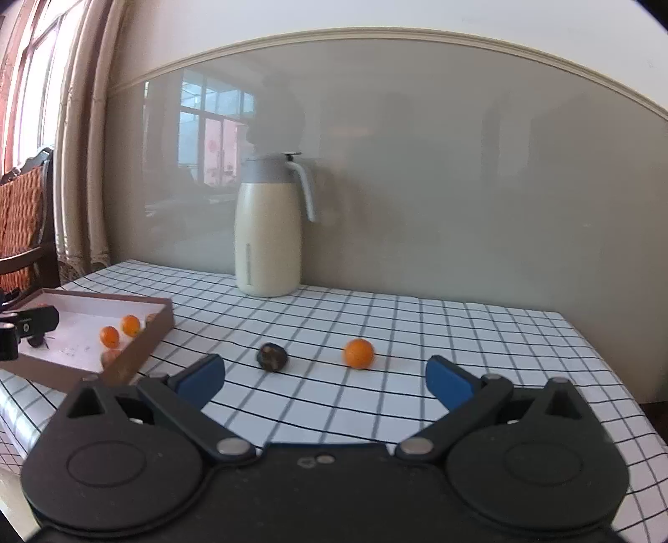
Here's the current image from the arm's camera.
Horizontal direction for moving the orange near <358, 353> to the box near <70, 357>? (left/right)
left
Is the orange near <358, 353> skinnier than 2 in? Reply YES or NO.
YES
